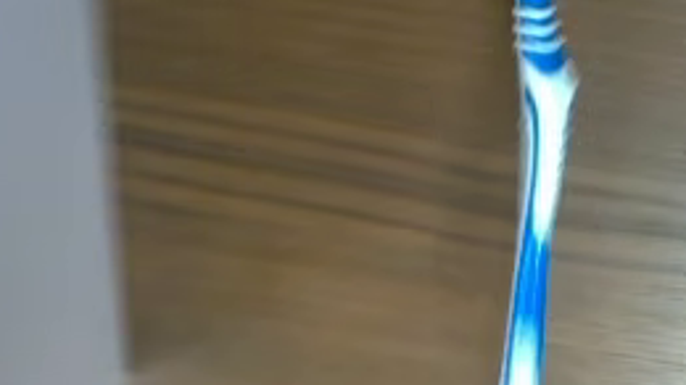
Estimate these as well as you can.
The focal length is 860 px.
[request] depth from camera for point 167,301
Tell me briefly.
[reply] The camera is separated from point 167,301 by 262mm.
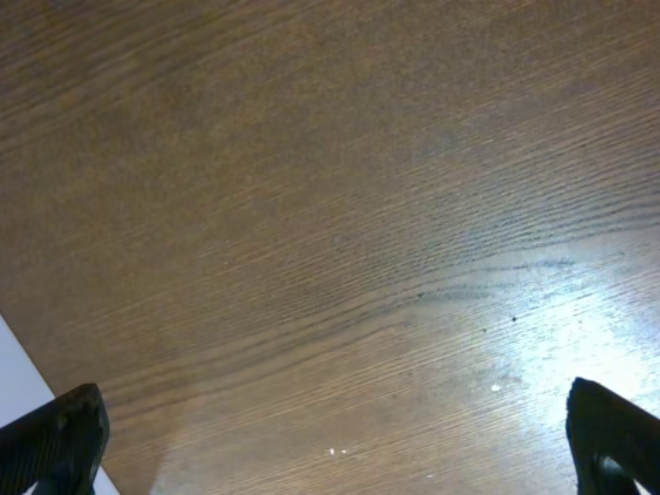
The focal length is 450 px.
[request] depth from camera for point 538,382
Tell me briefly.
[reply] The camera is separated from point 538,382 by 268mm.
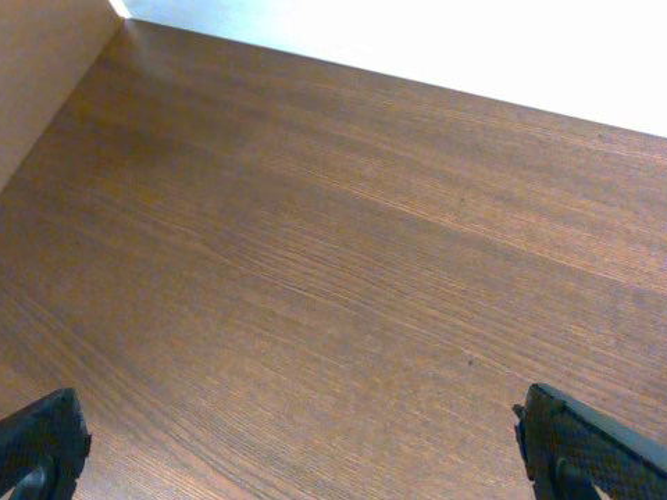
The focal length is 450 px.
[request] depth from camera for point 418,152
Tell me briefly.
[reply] The camera is separated from point 418,152 by 443mm.
